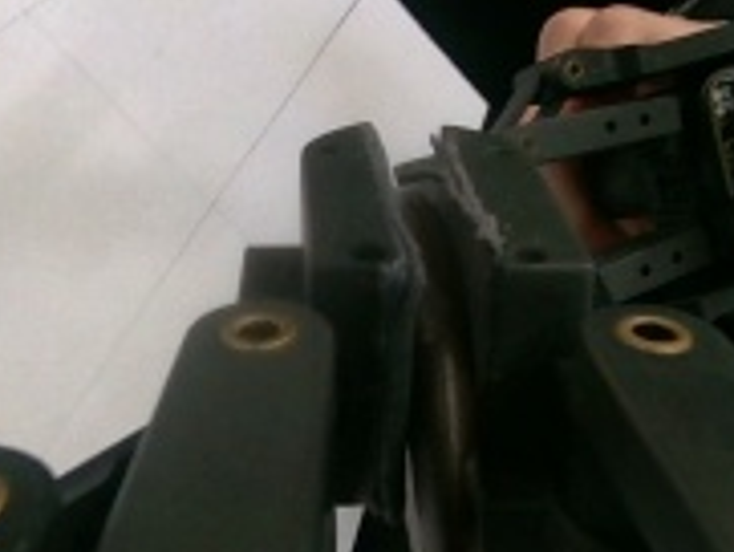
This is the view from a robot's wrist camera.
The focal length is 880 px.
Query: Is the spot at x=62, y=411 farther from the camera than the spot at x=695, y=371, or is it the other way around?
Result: For the spot at x=62, y=411 versus the spot at x=695, y=371, the deeper object is the spot at x=62, y=411.
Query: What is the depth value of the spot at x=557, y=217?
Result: Relative to the camera, the spot at x=557, y=217 sits at a depth of 95 mm.
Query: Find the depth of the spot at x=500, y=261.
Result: Along the camera's viewing axis, the spot at x=500, y=261 is 85 mm out.
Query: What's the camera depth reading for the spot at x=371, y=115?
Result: The distance between the camera and the spot at x=371, y=115 comes out to 445 mm.
